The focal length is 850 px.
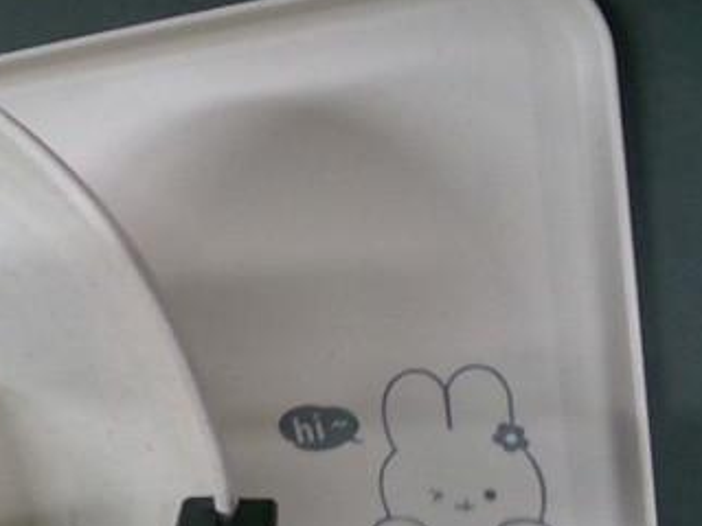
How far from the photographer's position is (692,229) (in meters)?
0.25

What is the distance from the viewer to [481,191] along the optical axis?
0.26 m

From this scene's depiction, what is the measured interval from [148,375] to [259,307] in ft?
0.39

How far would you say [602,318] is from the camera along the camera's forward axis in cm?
25.6

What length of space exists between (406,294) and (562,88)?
7.6cm

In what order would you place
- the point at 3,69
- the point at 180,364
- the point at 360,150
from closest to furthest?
the point at 180,364
the point at 360,150
the point at 3,69

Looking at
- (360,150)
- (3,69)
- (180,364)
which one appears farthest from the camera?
(3,69)

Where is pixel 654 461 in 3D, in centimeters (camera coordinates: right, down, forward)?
(8.9, 5.9, 26.0)

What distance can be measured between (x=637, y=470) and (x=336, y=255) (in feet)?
0.36

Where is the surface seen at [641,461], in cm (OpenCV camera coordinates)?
(8.5, 5.9, 26.0)

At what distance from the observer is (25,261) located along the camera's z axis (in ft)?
0.53

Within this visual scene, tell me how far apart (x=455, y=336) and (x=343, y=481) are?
0.06 meters

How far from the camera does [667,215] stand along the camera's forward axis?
24.9cm

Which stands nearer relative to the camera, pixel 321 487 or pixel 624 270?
pixel 624 270

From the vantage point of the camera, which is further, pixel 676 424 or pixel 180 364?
pixel 676 424

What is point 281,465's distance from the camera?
28.7cm

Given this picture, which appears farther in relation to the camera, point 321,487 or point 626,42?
point 321,487

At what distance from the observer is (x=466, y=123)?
0.26 metres

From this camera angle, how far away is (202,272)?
0.926ft

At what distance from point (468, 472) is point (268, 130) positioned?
126mm

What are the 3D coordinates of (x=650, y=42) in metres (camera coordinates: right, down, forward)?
(0.082, -0.061, 0.244)

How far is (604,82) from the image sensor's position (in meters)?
0.24

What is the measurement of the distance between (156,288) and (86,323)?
0.96 inches
